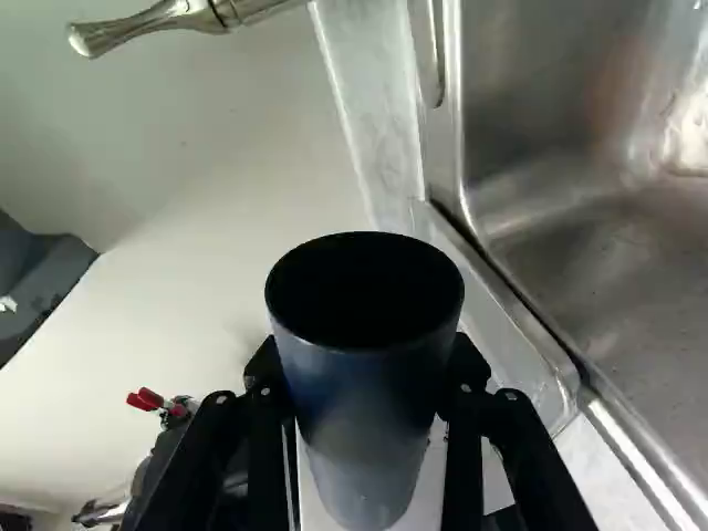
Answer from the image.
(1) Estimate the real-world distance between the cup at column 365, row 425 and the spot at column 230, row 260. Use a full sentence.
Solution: As the crow flies, the cup at column 365, row 425 to the spot at column 230, row 260 is 44.8 centimetres.
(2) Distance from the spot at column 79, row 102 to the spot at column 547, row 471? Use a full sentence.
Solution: The vector from the spot at column 547, row 471 to the spot at column 79, row 102 has a length of 51.5 centimetres.
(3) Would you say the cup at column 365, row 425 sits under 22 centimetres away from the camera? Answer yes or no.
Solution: Yes.
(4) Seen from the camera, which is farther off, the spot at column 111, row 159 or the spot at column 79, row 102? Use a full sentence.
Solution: Ranking the spot at column 111, row 159 and the spot at column 79, row 102 by depth, the farther comes out as the spot at column 111, row 159.
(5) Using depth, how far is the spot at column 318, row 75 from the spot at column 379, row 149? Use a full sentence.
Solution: The spot at column 379, row 149 lies at a distance from the spot at column 318, row 75 of about 11.8 centimetres.
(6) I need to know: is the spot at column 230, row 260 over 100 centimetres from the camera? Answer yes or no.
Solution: No.
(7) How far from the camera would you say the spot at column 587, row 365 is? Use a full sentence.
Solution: Along the camera's viewing axis, the spot at column 587, row 365 is 19.4 centimetres out.
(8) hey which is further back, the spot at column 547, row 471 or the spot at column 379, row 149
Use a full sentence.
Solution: Between the spot at column 547, row 471 and the spot at column 379, row 149, the one lying at greater depth is the spot at column 379, row 149.
